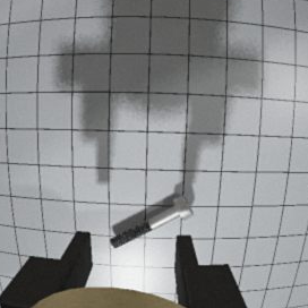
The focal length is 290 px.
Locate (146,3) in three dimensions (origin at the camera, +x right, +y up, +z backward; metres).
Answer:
(-0.005, 0.093, -0.164)

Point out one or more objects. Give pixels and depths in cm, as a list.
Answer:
- bolt (155, 222): 17.8 cm

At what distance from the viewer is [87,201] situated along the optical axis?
0.618ft

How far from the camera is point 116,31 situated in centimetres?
16.8

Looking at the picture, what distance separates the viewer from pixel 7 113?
0.583 ft

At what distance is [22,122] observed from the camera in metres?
0.18

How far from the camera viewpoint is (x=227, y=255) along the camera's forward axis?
0.20 m

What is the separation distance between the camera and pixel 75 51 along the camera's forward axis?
0.558ft

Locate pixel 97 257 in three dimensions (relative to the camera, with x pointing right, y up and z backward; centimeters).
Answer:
(-4.0, -7.4, -19.6)

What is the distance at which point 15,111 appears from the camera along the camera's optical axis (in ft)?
0.58

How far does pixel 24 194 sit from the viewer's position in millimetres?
188
